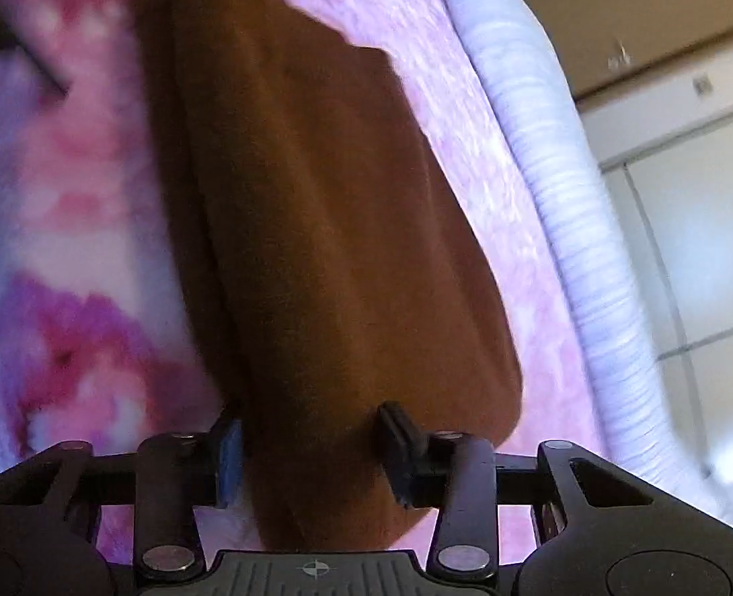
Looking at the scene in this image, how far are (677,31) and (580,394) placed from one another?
194.5 cm

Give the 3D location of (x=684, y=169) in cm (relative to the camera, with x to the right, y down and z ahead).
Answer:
(136.6, -53.2, 177.4)

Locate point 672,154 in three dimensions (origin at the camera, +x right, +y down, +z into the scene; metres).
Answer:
(1.318, -0.600, 1.794)

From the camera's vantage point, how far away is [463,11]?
2.731 feet

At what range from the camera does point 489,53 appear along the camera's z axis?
81.9 centimetres

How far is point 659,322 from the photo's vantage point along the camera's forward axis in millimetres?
1856

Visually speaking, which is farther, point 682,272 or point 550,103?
point 682,272

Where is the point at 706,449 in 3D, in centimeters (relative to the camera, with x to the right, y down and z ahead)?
(147.4, 64.0, 172.3)

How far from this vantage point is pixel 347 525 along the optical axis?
0.439 ft

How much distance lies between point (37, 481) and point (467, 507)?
71mm

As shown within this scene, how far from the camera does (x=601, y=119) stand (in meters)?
1.930

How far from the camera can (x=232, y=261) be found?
0.142m

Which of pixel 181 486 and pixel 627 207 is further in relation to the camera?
pixel 627 207

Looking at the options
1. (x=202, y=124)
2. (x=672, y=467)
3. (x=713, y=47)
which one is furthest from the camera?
(x=713, y=47)

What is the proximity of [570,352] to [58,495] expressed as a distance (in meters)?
0.703

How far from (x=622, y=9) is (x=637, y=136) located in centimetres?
60.1

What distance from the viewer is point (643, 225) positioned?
1.882 meters

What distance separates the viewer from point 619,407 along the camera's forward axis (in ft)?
2.374

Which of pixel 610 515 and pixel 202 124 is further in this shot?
pixel 202 124

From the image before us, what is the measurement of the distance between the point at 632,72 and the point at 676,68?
0.731 ft

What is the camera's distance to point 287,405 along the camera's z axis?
137mm

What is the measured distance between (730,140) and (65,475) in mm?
2370

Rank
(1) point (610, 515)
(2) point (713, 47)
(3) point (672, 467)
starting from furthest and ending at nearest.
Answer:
(2) point (713, 47), (3) point (672, 467), (1) point (610, 515)
